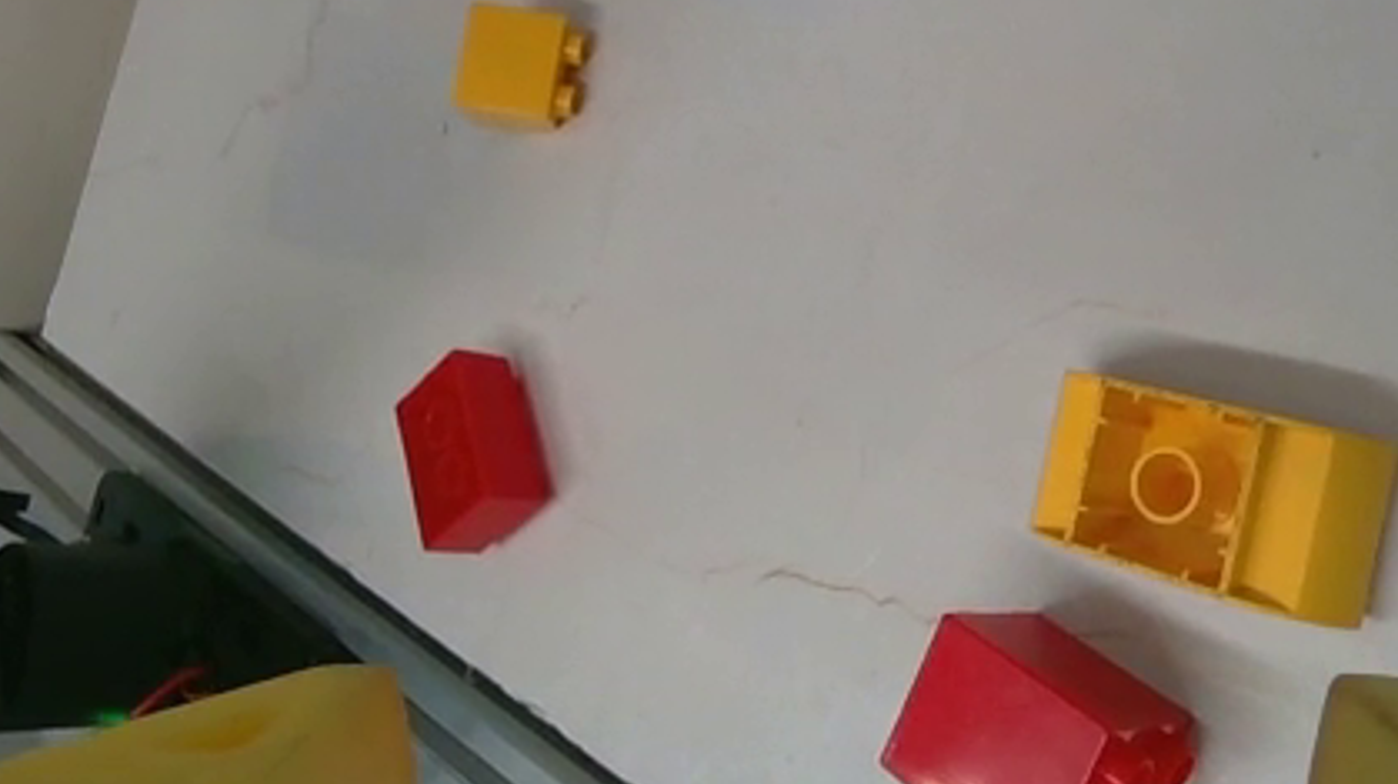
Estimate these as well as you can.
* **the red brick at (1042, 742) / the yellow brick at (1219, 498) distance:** 2 inches
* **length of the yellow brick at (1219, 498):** 2 inches
